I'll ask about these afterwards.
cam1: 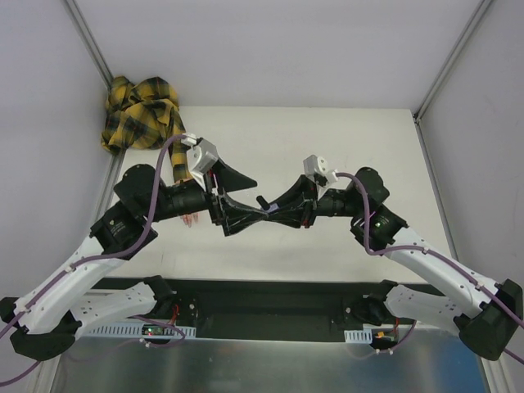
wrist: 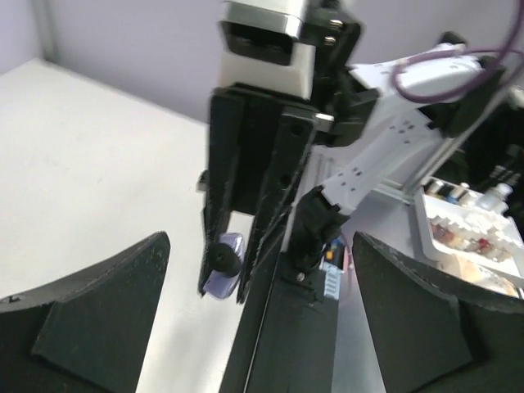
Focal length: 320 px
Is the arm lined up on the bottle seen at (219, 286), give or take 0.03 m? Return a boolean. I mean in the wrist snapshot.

false

